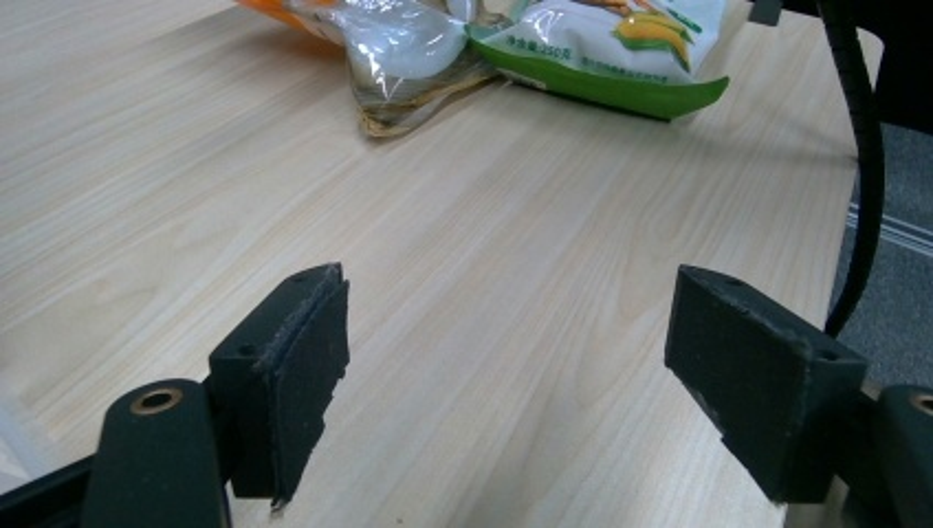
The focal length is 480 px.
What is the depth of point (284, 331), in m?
0.07
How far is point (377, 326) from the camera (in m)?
0.19
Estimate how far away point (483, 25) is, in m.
0.28
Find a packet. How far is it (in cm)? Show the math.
Location: (608, 51)
Opposite edges: (487, 59), (703, 59)
Apparent size = 703 − 487 = 216 px
Physical size ≈ 12.1 cm
Depth = focal length × physical size ÷ apparent size = 480 × 12.1 ÷ 216 = 26.9 cm
